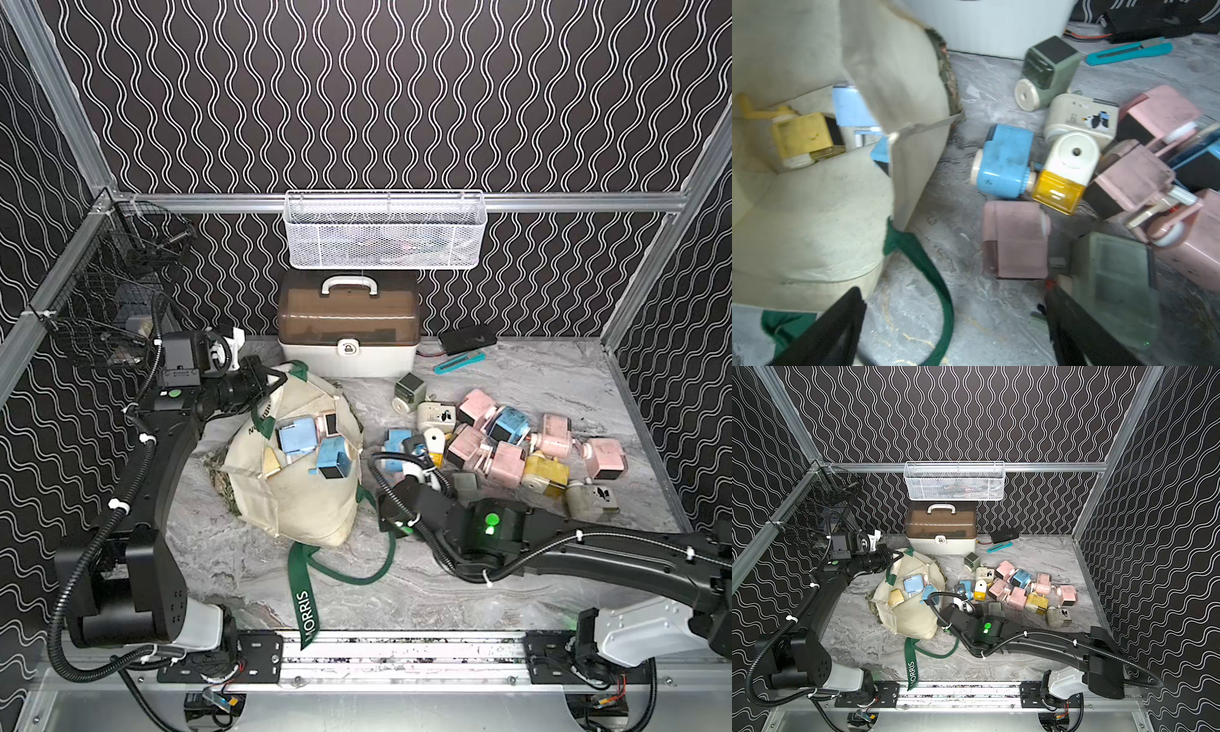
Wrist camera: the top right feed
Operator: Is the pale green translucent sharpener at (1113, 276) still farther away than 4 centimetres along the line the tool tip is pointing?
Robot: yes
